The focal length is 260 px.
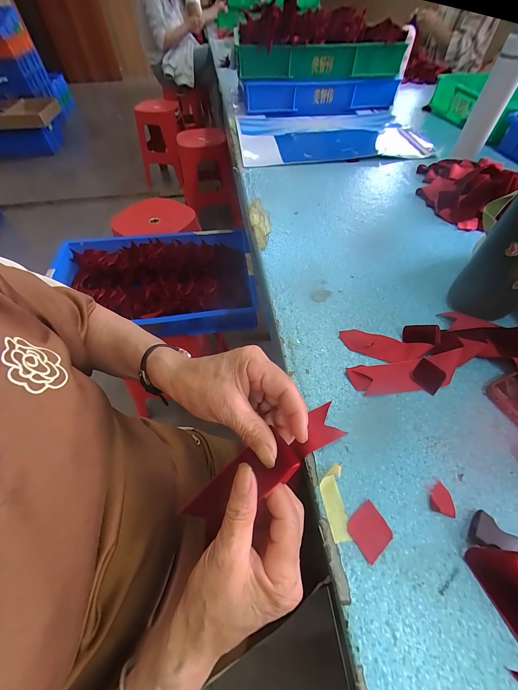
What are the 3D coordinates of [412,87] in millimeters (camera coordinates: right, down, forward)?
(648, -1082, 1147)

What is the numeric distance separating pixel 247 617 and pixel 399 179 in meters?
0.826

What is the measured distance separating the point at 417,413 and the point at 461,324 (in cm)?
15.7

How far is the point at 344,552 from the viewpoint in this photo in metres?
0.223

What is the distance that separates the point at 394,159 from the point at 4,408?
3.041 feet

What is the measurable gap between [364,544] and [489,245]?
375 mm

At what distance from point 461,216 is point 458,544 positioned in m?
0.576

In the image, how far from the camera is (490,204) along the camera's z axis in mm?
394

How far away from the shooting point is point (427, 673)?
0.181 metres

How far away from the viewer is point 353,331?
37.1 centimetres

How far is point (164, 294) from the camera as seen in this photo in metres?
0.676

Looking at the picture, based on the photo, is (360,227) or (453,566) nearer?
(453,566)

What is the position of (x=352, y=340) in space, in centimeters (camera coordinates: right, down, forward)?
(12.7, -0.5, 35.8)

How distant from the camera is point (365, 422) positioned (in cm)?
29.1

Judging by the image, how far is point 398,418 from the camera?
29.4 centimetres

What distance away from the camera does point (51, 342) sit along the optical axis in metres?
0.225

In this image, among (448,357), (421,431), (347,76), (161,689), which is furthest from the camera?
(347,76)

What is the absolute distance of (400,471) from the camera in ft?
0.856

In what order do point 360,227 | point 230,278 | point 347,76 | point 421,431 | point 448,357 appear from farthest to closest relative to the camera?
1. point 347,76
2. point 230,278
3. point 360,227
4. point 448,357
5. point 421,431

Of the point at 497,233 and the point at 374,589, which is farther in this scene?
the point at 497,233

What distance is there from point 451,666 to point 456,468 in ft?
0.479

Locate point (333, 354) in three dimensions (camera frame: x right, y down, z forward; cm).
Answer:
(9.8, 1.4, 34.7)
